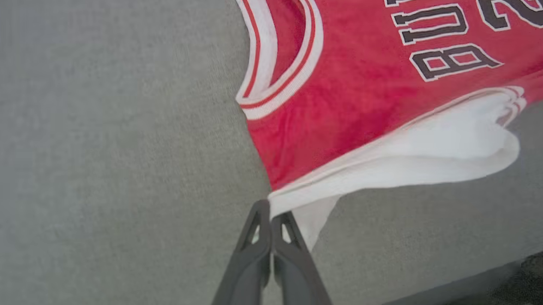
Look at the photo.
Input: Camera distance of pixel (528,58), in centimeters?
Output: About 21.7 centimeters.
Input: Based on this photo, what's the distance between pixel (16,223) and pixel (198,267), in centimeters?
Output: About 16.1 centimeters.
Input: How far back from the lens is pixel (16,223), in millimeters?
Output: About 217 millimeters.
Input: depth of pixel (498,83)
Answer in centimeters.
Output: About 21.4 centimeters.
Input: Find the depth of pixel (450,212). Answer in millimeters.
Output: About 211 millimeters.
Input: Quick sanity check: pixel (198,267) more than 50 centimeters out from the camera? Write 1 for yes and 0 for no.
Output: 0
